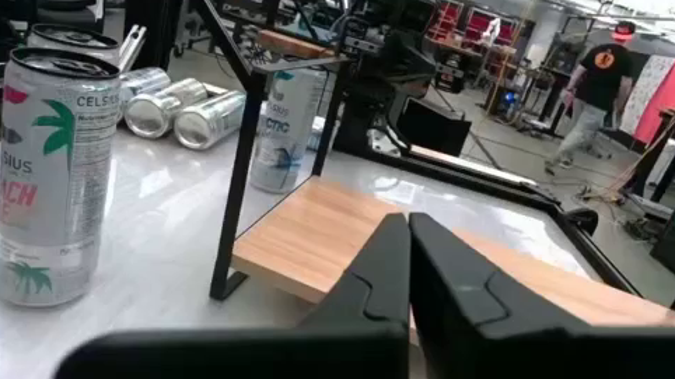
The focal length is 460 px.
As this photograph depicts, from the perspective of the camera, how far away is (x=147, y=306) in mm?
335

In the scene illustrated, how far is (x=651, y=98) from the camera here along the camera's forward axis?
378.2 centimetres

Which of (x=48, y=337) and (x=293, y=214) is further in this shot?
(x=293, y=214)

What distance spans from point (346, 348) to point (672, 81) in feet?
15.626

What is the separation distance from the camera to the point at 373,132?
790 mm

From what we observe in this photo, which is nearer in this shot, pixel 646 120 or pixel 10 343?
pixel 10 343

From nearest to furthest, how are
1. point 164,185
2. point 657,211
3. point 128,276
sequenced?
1. point 128,276
2. point 164,185
3. point 657,211

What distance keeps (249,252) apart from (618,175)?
470.6cm

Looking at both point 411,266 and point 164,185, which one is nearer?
point 411,266

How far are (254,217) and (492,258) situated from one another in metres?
0.251

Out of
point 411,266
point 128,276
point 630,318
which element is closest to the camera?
point 411,266

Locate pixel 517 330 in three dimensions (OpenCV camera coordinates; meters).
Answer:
(0.022, 0.017, 0.055)

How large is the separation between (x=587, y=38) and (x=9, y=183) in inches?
197.05

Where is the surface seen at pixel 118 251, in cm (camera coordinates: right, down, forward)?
(-17.8, 5.0, 38.0)

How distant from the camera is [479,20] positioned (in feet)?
14.257

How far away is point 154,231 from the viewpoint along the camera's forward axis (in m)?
0.419

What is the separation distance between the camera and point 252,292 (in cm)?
37.7

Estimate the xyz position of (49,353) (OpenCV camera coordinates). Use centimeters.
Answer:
(-17.2, 9.8, 28.3)

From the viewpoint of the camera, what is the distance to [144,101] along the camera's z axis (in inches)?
22.50

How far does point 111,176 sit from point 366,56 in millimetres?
323

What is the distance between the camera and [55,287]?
0.986 feet

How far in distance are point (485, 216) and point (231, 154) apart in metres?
0.381

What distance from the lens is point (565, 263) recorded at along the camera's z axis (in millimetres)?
594
